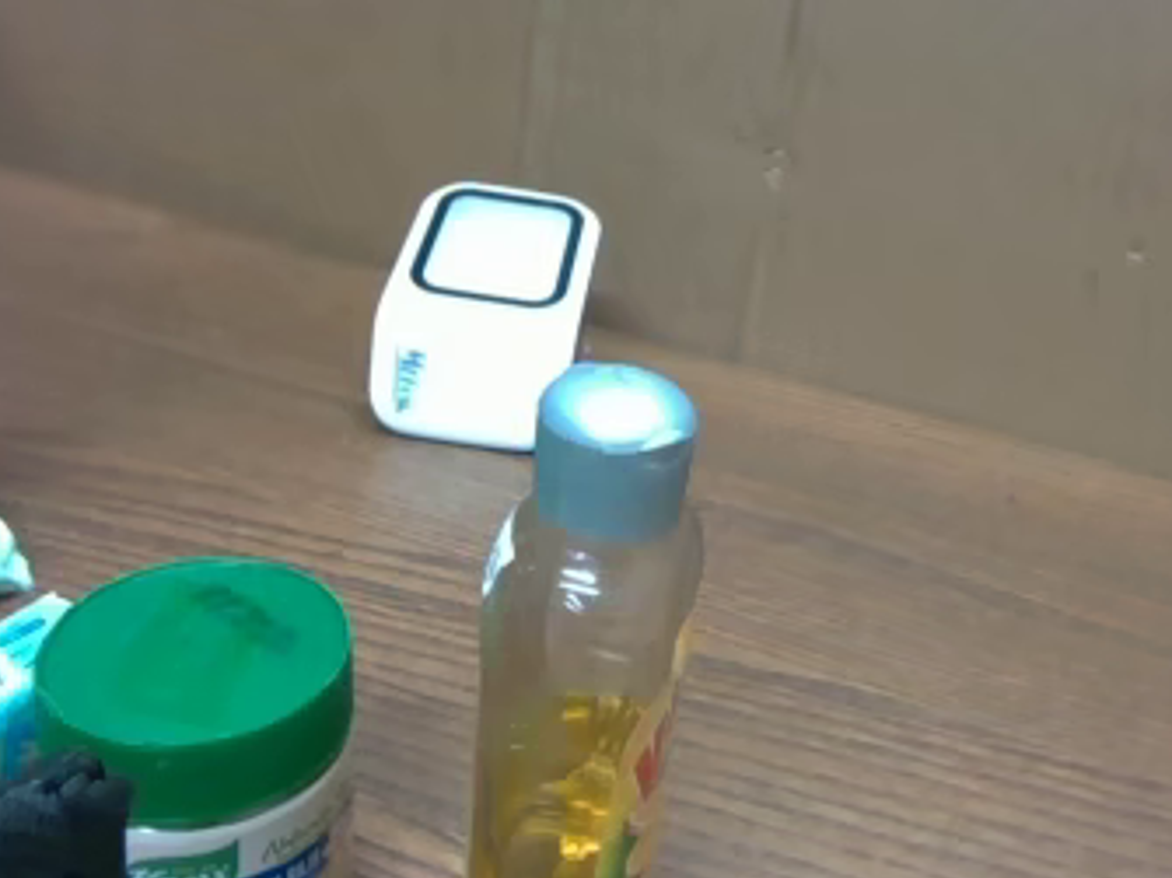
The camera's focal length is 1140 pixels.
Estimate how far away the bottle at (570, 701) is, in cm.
23.5
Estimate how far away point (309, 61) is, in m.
0.68
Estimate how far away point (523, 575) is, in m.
0.22
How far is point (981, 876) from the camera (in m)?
0.34
